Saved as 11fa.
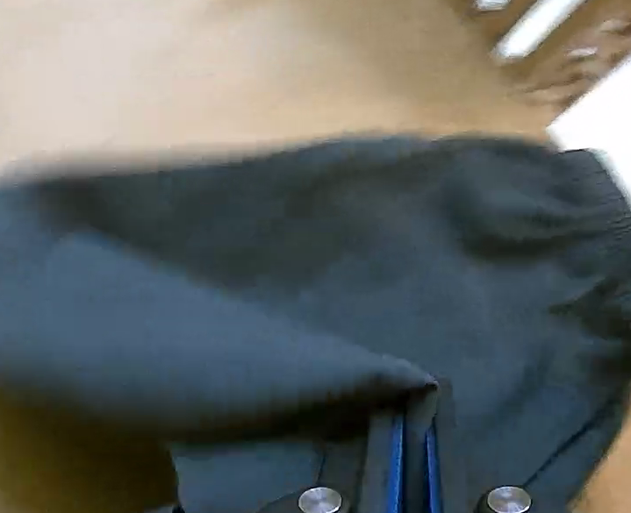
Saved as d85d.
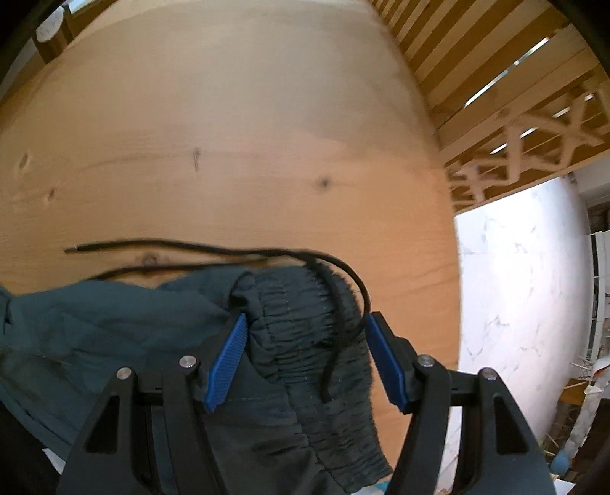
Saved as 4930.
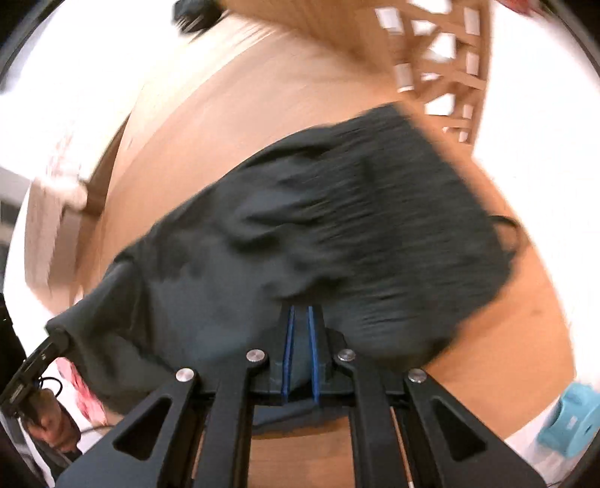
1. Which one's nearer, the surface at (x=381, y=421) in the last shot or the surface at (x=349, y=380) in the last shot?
The surface at (x=381, y=421) in the last shot
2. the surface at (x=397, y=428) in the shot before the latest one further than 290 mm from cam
No
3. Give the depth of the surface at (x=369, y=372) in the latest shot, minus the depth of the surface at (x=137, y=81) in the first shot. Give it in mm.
-244 mm
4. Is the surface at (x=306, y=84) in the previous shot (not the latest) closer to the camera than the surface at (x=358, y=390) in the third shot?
No
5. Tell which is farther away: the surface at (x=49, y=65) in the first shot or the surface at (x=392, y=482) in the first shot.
The surface at (x=49, y=65) in the first shot
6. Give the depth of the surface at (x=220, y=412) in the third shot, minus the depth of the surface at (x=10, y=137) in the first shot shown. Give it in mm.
-207 mm
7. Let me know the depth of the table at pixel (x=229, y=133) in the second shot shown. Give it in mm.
Approximately 180 mm
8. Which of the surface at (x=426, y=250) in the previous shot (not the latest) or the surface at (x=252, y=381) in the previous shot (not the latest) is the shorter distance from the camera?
The surface at (x=252, y=381) in the previous shot (not the latest)
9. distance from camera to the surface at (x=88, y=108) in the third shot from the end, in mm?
Approximately 283 mm
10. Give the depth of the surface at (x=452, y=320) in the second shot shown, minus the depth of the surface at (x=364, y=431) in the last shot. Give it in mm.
156 mm
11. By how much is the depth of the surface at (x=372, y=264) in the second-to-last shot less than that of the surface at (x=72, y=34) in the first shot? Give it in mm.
112 mm
